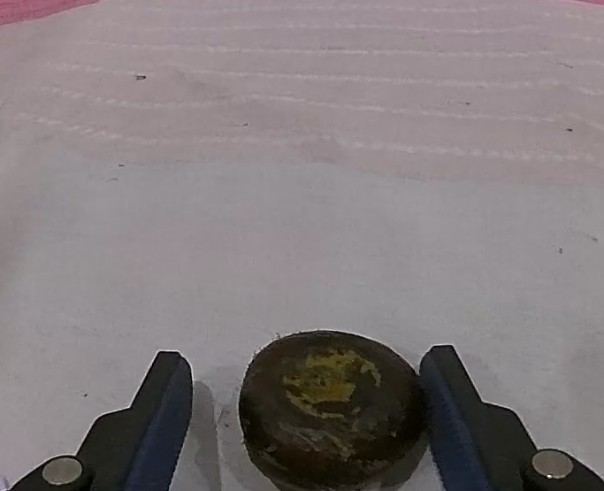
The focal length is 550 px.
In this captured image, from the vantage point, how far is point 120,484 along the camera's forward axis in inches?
3.01

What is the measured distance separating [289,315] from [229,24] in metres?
0.158

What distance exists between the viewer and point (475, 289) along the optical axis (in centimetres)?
13.7

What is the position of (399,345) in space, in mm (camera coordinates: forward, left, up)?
(131, -24, -25)

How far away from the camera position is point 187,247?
0.158 m

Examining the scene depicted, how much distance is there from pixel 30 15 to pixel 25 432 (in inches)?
10.78

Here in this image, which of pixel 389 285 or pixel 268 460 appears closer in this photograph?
pixel 268 460

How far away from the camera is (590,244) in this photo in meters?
0.140

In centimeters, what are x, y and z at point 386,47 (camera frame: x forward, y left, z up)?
(21.0, -3.4, 8.0)

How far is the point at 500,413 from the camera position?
0.093 metres

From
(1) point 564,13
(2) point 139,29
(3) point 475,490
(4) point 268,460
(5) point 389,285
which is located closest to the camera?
(3) point 475,490

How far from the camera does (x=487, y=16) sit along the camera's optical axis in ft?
0.719

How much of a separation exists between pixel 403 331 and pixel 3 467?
0.111 m

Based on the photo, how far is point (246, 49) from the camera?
22.1cm

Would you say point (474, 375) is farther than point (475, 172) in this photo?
No

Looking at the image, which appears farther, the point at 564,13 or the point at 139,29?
the point at 139,29

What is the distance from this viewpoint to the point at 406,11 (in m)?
0.227

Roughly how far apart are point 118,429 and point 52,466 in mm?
15

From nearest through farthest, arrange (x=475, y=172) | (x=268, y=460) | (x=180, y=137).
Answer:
(x=268, y=460) < (x=475, y=172) < (x=180, y=137)

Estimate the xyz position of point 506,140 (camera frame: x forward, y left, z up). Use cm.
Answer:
(17.0, -6.8, 3.4)

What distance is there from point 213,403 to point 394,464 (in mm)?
47

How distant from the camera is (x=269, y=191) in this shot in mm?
168

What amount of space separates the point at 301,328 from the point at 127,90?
0.135 m
